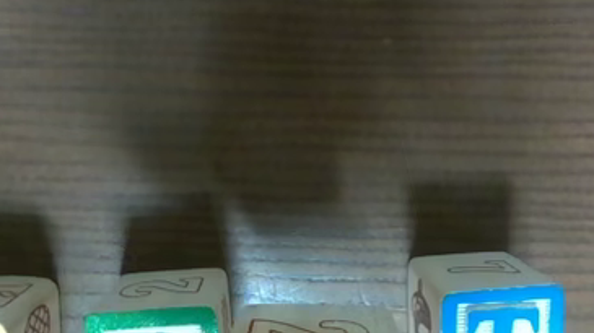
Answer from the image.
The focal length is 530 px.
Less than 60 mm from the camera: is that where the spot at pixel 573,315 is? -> No
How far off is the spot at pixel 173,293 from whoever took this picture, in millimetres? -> Around 126 mm.
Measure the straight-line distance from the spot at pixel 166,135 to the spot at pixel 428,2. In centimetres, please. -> Just about 7.8 cm.
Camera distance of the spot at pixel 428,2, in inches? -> About 5.6 in from the camera.
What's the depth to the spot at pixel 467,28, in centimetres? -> Around 14.3 cm.
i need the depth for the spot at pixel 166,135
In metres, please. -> About 0.142 m.
